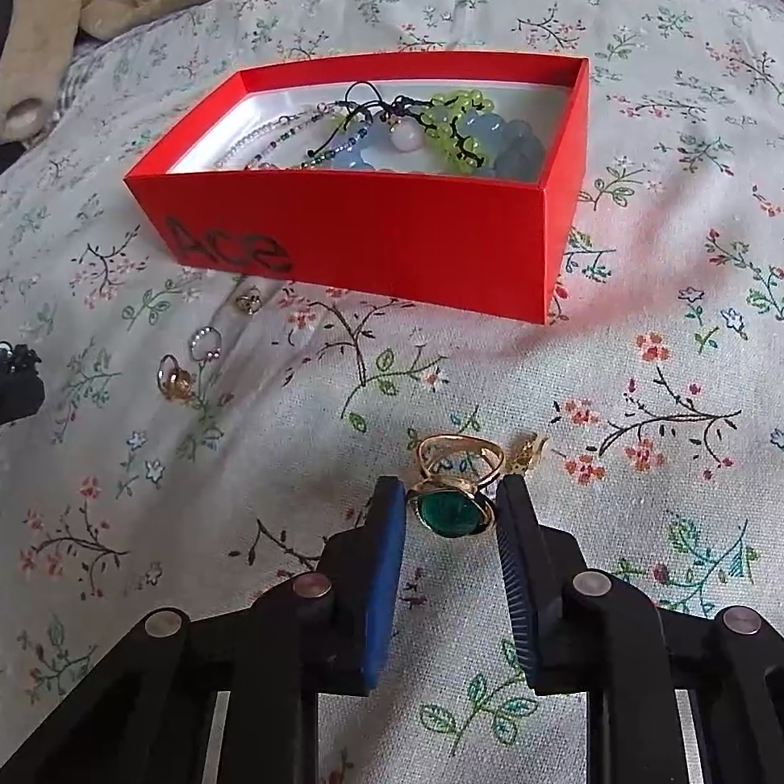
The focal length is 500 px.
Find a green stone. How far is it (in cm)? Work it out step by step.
Position in the image: (448, 511)
Edges: (418, 513), (481, 513)
Size in the image = 481 - 418 = 63 px
Real size ~ 1.7 cm
Depth = focal length * real size / size in the image = 500 * 1.7 / 63 = 13.5 cm
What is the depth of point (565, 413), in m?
0.146
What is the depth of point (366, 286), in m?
0.180
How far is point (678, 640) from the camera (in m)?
0.066
